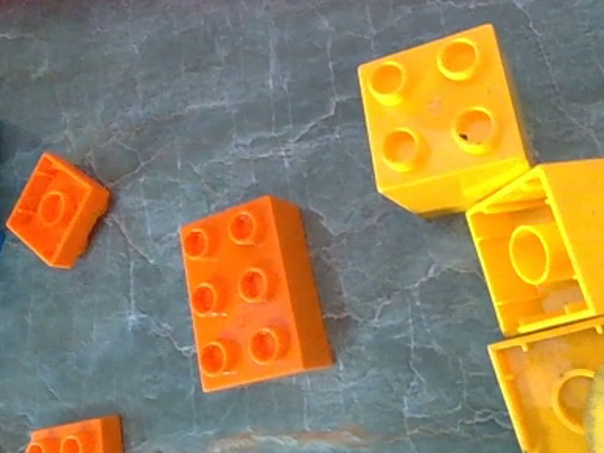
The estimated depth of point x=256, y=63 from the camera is 20 cm.
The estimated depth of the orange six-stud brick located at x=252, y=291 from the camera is 17 cm.
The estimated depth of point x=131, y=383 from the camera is 21 cm.
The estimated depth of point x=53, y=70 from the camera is 25 cm.
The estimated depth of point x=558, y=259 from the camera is 13 cm.
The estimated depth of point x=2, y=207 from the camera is 25 cm.
